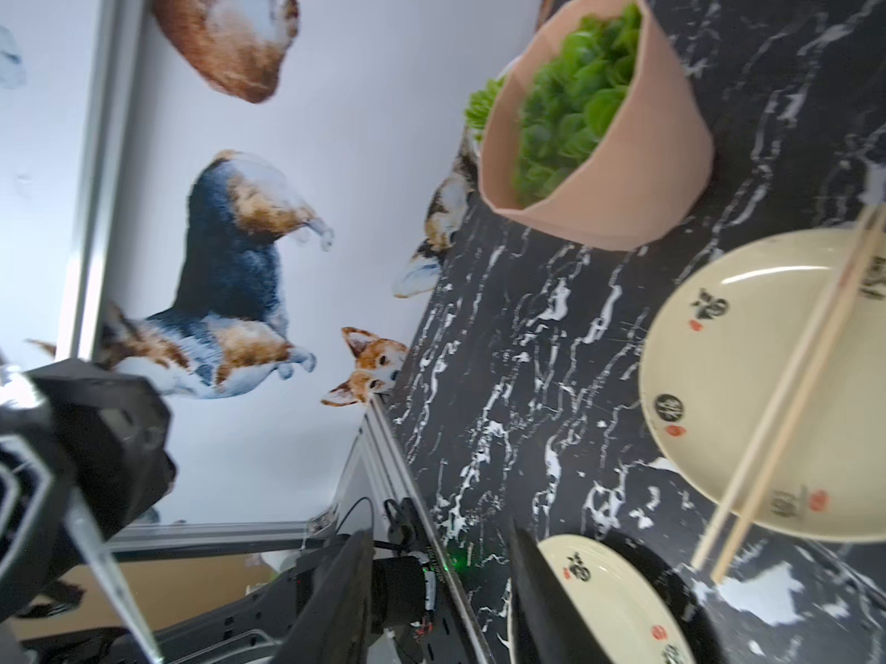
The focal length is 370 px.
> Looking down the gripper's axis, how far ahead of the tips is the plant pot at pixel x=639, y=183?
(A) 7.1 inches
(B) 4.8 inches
(A) 7.1 inches
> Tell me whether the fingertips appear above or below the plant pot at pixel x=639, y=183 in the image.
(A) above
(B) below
(B) below
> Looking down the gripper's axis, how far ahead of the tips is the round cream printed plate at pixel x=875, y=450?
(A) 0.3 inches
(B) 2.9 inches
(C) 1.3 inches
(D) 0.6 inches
(B) 2.9 inches
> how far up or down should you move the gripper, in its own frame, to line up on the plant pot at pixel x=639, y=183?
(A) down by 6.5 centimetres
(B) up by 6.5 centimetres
(B) up by 6.5 centimetres
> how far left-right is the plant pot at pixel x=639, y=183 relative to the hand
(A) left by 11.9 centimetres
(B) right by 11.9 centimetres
(B) right by 11.9 centimetres
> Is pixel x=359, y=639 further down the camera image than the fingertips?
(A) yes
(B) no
(A) yes
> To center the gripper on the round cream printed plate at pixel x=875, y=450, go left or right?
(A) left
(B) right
(B) right
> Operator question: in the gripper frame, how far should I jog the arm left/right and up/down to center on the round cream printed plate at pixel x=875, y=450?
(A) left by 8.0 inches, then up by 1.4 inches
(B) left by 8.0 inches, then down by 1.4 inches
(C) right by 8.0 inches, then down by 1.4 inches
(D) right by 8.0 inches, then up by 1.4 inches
(C) right by 8.0 inches, then down by 1.4 inches
